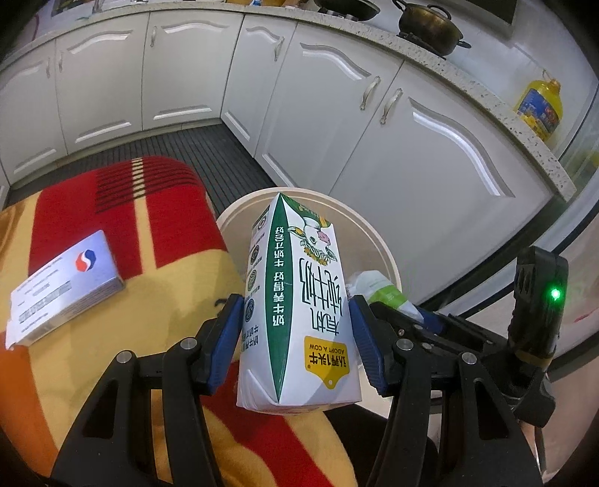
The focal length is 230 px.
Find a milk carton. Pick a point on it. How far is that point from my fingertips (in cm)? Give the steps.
Where the fingertips would meet: at (295, 305), depth ≈ 13.1 cm
Milk carton: at (298, 364), depth ≈ 8.2 cm
Forward = object depth − fingertip depth = 8.2 − 13.1 = -4.9 cm
Right of the fingertips ≈ 0.1 cm
Down from the fingertips ≈ 1.2 cm
Distance = √(forward² + right² + down²) = √((-4.9)² + 0.1² + 1.2²) = 5.0 cm
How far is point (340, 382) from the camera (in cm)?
8.9
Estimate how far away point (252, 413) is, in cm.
11.4
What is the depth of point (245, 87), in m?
0.89
